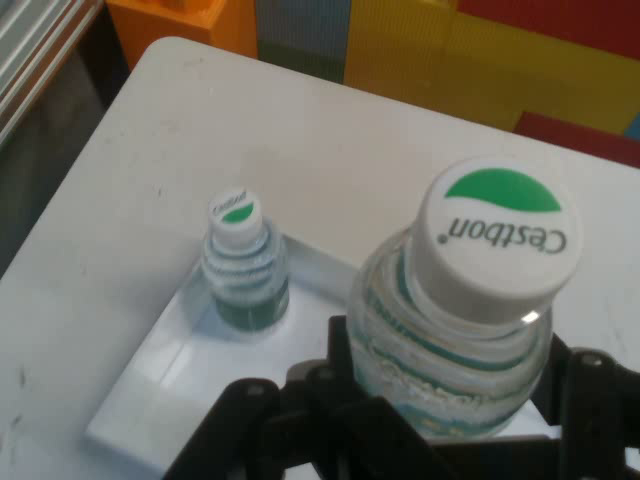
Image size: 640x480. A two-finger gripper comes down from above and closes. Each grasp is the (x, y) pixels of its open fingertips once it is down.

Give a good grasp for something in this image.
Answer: [[176, 242], [301, 234]]

